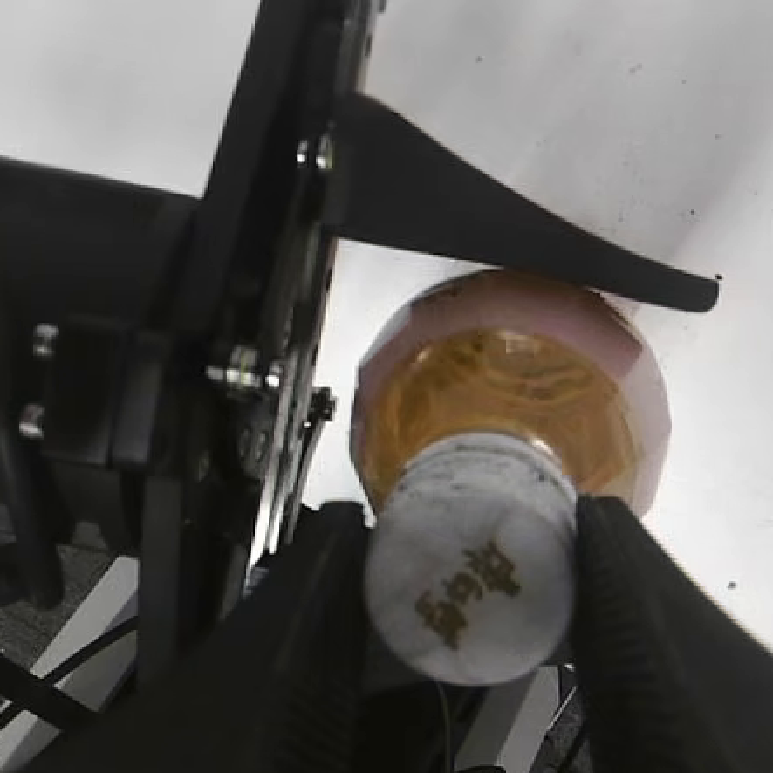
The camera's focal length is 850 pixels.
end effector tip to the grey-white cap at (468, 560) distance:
11 mm.
